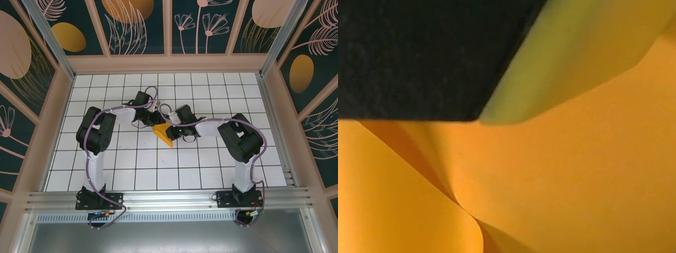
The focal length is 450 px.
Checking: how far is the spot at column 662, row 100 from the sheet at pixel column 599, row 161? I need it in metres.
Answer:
0.017 m
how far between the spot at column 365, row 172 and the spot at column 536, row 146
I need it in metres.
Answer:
0.043 m
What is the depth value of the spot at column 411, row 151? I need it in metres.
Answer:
0.107 m
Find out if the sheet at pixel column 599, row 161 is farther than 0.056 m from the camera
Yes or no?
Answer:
yes
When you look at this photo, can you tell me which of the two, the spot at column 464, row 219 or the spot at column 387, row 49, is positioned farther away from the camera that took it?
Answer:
the spot at column 464, row 219
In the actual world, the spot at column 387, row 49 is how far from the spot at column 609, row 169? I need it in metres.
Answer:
0.062 m
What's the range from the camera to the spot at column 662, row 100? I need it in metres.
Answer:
0.088 m
